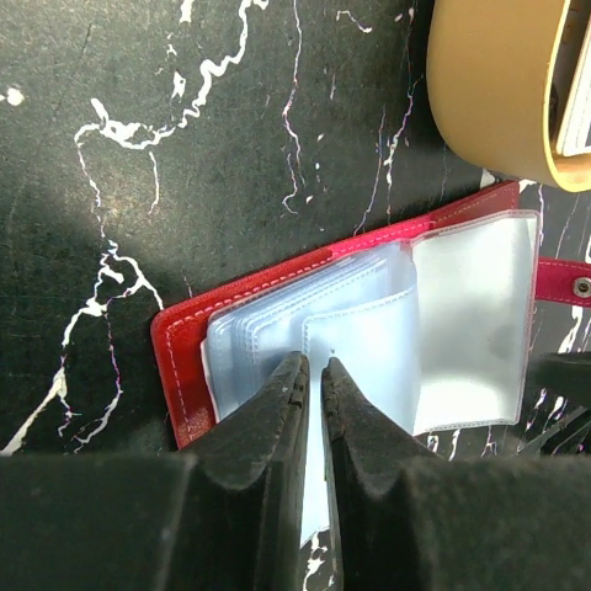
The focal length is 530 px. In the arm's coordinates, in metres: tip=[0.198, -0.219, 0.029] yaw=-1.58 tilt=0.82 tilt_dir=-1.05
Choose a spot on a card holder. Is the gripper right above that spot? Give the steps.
Card holder: at (467, 320)
Spot straight below the gripper: (275, 340)
Gap right in the picture ≈ 0.079 m
Gap up in the picture ≈ -0.017 m, after correcting for the viewing angle (in raw pixels, the point is above the landing spot)
Picture right, in the arm's axes = (cos(yaw), sin(yaw)) = (cos(-1.58), sin(-1.58)) = (-0.009, -1.000)
Picture up, in the arm's axes = (-sin(yaw), cos(yaw)) = (1.000, -0.009)
Move = gap right × picture right + gap up × picture up = 0.079 × (-0.009, -1.000) + (-0.017) × (1.000, -0.009) = (-0.018, -0.079) m
Target = tip + move = (0.198, -0.219) + (-0.018, -0.079) = (0.180, -0.298) m
Length of the move = √((-0.018)² + (-0.079)²) = 0.081 m
Lined up (within 0.02 m)? 0.081 ≥ 0.02, so no
